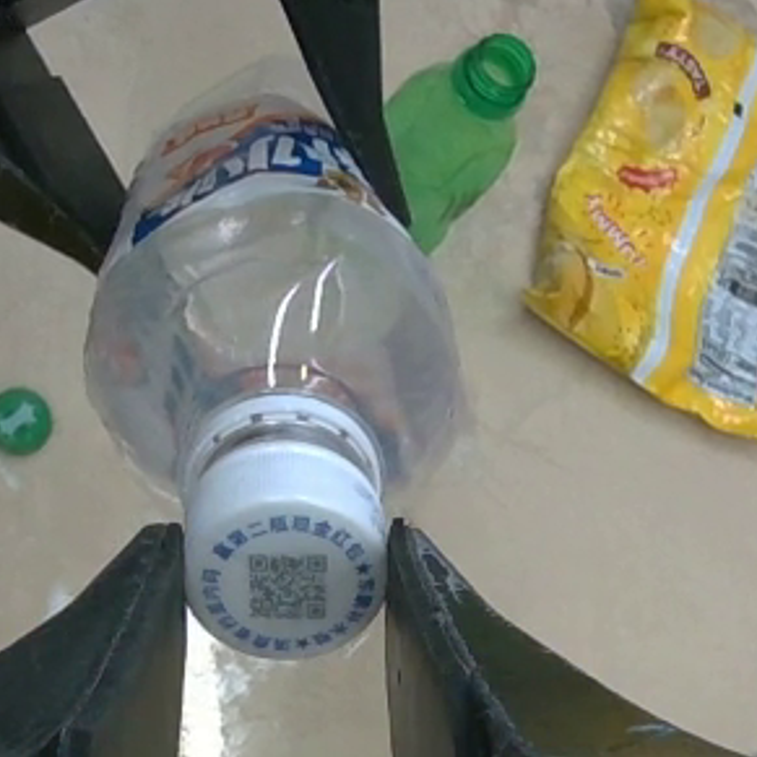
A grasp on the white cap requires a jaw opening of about 3 centimetres.
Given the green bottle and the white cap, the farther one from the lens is the green bottle.
